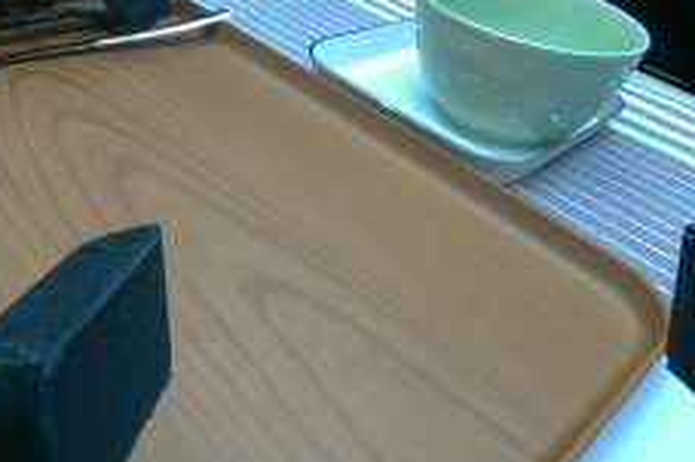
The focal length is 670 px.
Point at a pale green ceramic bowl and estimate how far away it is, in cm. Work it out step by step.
Pixel: (534, 47)
Endpoints: (419, 34), (621, 84)
Size in the image = √((621 - 419)² + (84 - 34)²) = 208 px
True size ≈ 10.0 cm
Distance = focal length × true size / size in the image = 670 × 10.0 / 208 = 32.2 cm
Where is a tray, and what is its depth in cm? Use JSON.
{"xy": [414, 335], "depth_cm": 22.7}
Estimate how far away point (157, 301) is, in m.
0.088
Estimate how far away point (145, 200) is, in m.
0.261
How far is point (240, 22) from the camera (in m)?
0.438
